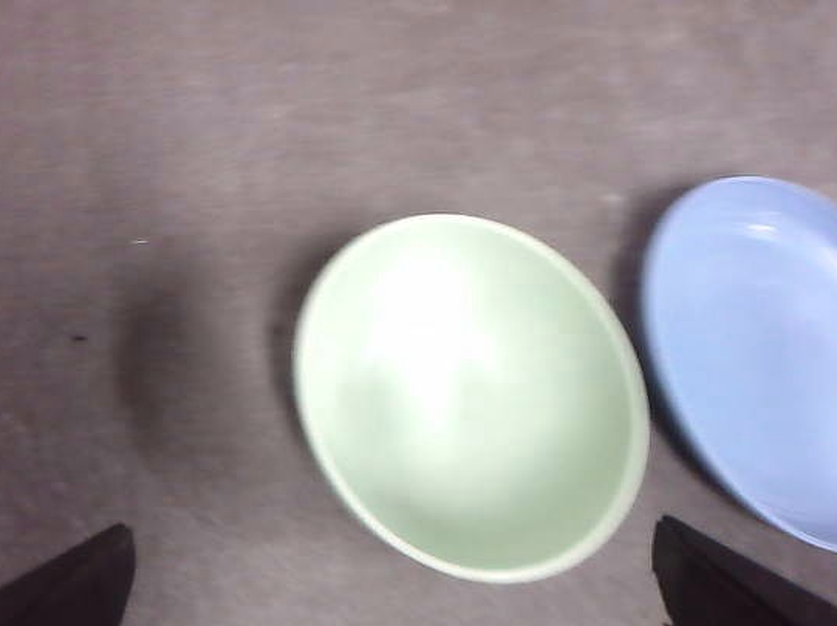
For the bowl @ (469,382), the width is one hundred forty-one millimetres.
